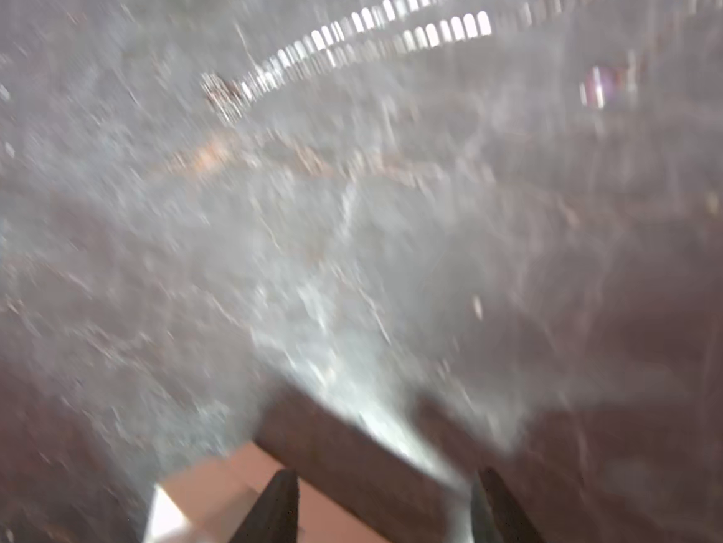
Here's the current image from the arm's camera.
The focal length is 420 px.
(1) For this photo, is the spot at column 451, row 416 or the spot at column 179, row 318 closer to the camera?
Solution: spot at column 451, row 416
(2) Compute the depth of the spot at column 598, row 319 in camera coordinates. Use inches.
Solution: 4
(3) Is the spot at column 225, row 353 out past 12 inches from the camera? Write 1 for yes and 0 for no.
Solution: 0
(4) From this vantage point, how far off is the spot at column 713, row 191 (inches)?
Solution: 3
(5) How far is the spot at column 337, row 456 to the spot at column 713, row 191 (inches)?
Solution: 5
(6) Can you measure the spot at column 179, row 318 to the spot at column 163, row 32 (inches)?
Solution: 4
(7) How far off is the spot at column 163, row 32 from whoever took this picture (inches)?
Solution: 7
